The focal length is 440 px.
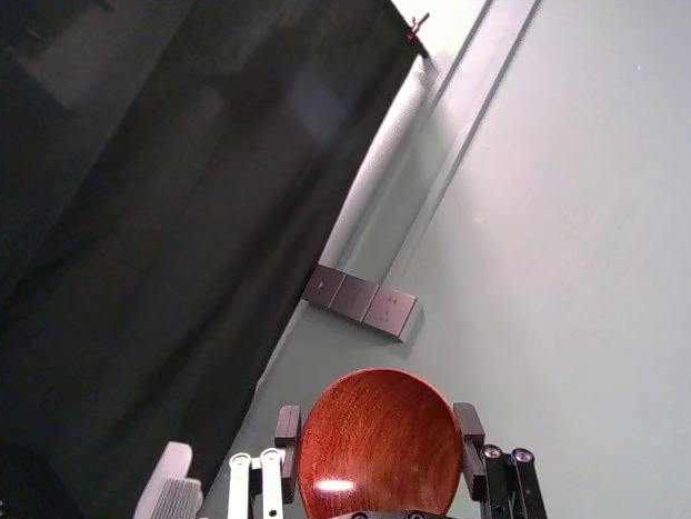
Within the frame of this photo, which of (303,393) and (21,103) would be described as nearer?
(21,103)

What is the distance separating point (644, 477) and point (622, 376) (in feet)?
0.455

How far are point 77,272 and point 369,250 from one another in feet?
1.876

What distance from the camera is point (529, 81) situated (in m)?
0.969

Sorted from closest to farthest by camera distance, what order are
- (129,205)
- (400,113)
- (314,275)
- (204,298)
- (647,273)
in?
(647,273)
(129,205)
(204,298)
(314,275)
(400,113)

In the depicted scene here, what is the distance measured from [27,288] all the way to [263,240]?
0.428 m

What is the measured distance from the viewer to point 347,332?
926 mm

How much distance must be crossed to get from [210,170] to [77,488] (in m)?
0.646

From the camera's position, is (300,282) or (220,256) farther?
(300,282)

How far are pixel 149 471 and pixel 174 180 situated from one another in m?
0.584

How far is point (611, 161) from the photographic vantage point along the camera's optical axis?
805 mm

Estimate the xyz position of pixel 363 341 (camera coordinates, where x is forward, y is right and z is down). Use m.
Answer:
(0.899, 0.038, 0.169)

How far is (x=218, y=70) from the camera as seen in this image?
81.9cm

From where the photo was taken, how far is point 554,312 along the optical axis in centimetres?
74.6

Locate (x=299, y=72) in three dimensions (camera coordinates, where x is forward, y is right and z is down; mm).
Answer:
(927, -98, -397)

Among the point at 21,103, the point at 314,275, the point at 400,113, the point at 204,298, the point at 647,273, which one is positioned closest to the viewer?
the point at 21,103

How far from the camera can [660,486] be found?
0.590 m

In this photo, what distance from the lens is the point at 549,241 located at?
0.803 metres

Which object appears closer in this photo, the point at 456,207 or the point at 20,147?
the point at 20,147

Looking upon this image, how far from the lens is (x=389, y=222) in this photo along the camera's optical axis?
998 mm

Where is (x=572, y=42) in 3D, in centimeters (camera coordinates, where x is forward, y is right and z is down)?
(95.4, 50.1, -47.8)

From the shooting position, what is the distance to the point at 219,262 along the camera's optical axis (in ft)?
2.962

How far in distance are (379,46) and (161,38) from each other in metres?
0.519
